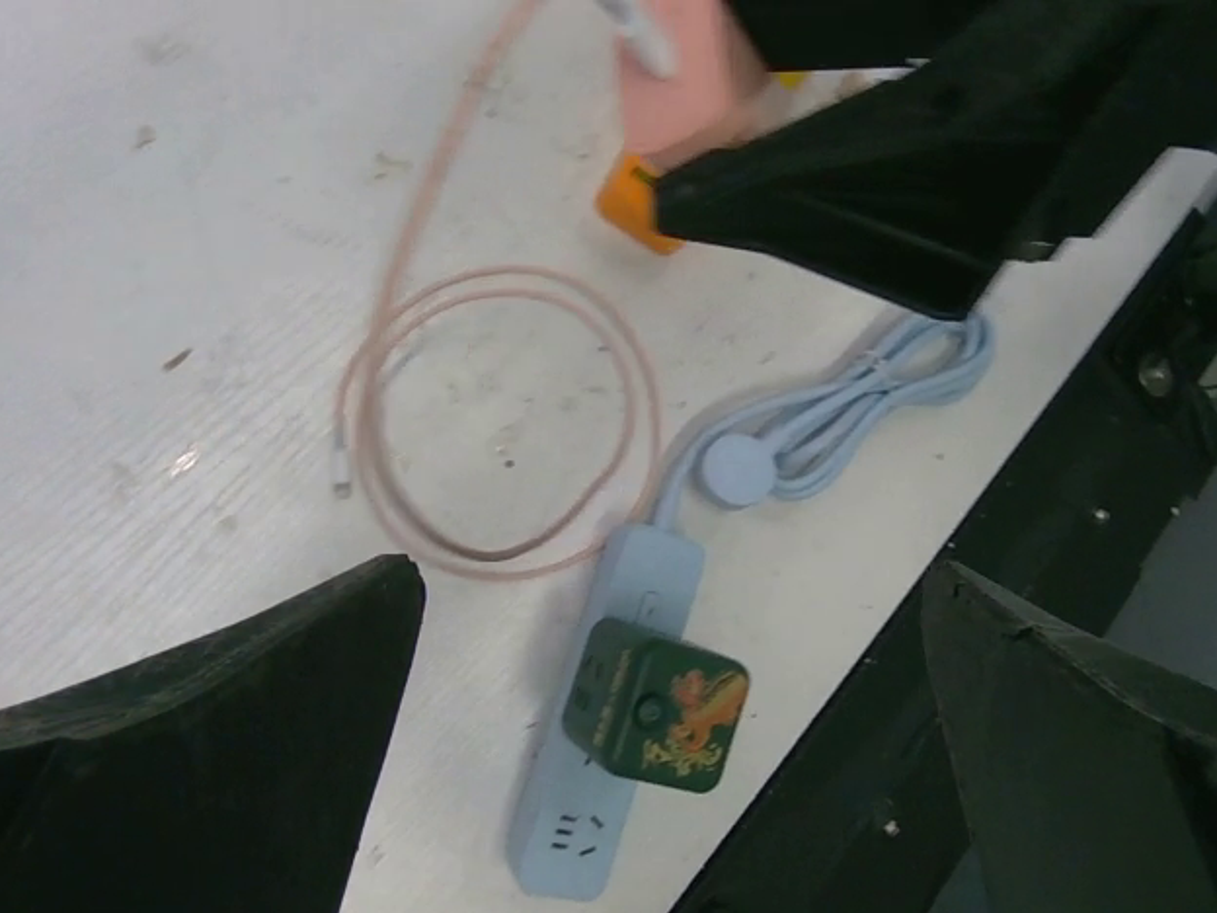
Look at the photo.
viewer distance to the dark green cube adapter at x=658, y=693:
13.3 inches
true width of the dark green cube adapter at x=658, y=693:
2.8 inches
